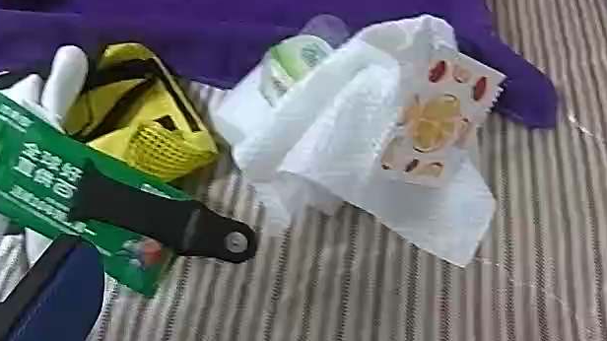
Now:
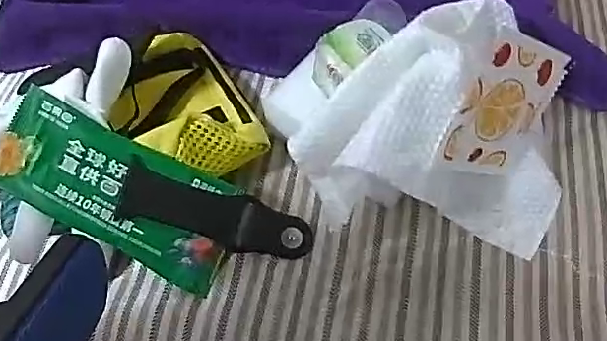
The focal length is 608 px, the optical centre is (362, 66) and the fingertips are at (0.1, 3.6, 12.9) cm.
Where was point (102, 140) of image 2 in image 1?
[58, 144]
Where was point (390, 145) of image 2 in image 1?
[330, 155]
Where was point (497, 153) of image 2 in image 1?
[433, 164]
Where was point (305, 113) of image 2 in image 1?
[252, 123]
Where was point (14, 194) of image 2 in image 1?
out of view
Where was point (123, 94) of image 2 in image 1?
[78, 100]
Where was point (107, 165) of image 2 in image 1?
[62, 168]
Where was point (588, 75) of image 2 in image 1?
[525, 93]
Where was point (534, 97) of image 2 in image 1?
[469, 112]
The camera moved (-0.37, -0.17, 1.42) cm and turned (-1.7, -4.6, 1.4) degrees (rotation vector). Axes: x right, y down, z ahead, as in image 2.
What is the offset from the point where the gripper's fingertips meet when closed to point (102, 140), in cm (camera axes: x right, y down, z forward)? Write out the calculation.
In image 1: (58, 144)
Lens distortion: too large to triangulate
Estimated depth ≈ 27.2 cm
Right of the camera ≈ -12.5 cm
Down from the camera ≈ 3.6 cm
Offset = (right, down, depth) − fingertips = (-12.5, 3.6, 27.2) − (0.1, 3.6, 12.9) = (-12.6, 0.0, 14.3) cm
Is that point where the fingertips would close? no
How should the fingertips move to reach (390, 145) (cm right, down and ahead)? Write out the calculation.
In image 1: (330, 155)
Lens distortion: small
Without the rotation = (330, 155) rotated by (1.7, 4.6, -1.4) degrees = (381, 137)
Shift in x = 381 − 390 = -9 px, too small to triangulate
Estimated depth ≈ 23.1 cm
Right of the camera = (x − centre x) × depth / focal length = (390 − 362) × 23.1 / 608 = 1.1 cm
Down from the camera = (y − centre y) × depth / focal length = (145 − 66) × 23.1 / 608 = 3.0 cm
Offset = (right, down, depth) − fingertips = (1.1, 3.0, 23.1) − (0.1, 3.6, 12.9) = (1.0, -0.6, 10.2) cm
Is that point where the fingertips would close? no
